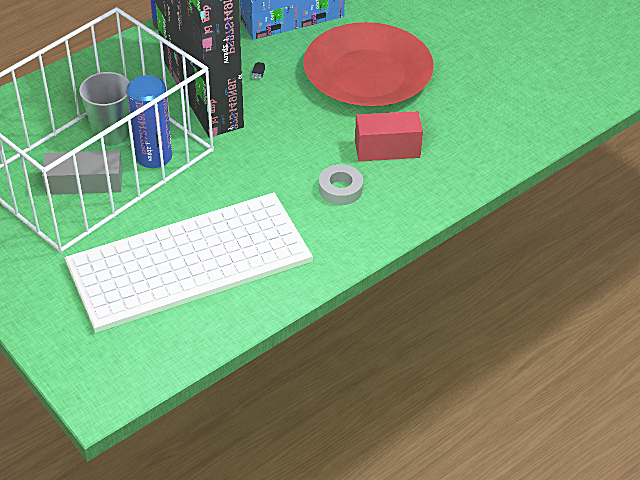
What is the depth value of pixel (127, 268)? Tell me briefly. 1.62 meters or so.
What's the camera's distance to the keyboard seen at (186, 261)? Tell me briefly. About 1.63 meters.
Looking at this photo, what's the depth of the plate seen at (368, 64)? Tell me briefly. Estimated at 1.93 meters.
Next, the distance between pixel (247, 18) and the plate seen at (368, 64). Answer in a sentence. I'd say 0.21 meters.
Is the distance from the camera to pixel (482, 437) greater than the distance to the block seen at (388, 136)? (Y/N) Y
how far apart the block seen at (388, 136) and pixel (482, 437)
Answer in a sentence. The distance is about 0.71 meters.
